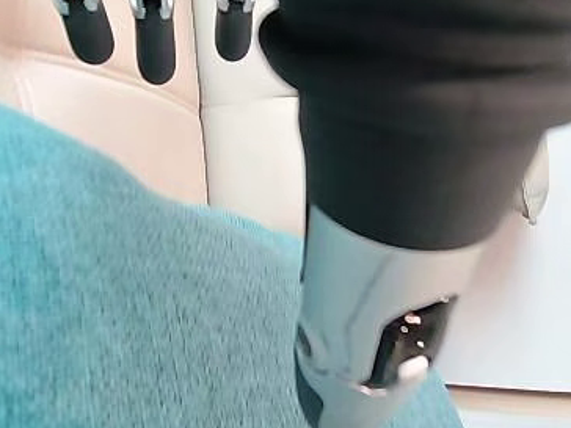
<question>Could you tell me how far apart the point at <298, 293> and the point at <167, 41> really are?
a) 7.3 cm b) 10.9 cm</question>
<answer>b</answer>
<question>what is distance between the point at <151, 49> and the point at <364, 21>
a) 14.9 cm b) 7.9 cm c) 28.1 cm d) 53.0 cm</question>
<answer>a</answer>
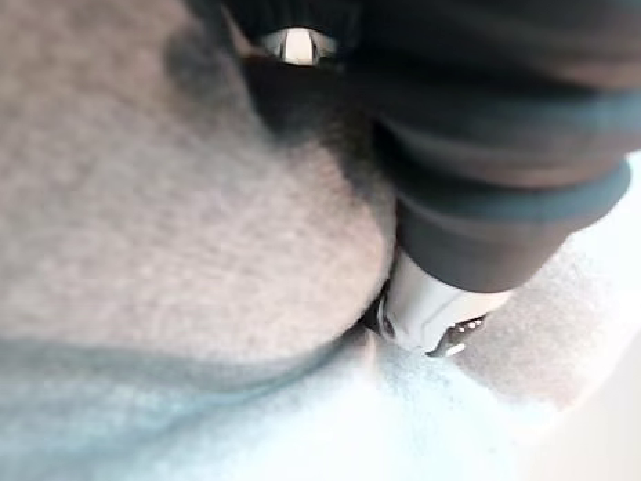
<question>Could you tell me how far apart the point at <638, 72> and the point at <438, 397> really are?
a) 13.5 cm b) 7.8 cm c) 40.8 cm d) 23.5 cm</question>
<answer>b</answer>
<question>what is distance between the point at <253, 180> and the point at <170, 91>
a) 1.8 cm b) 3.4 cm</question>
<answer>a</answer>
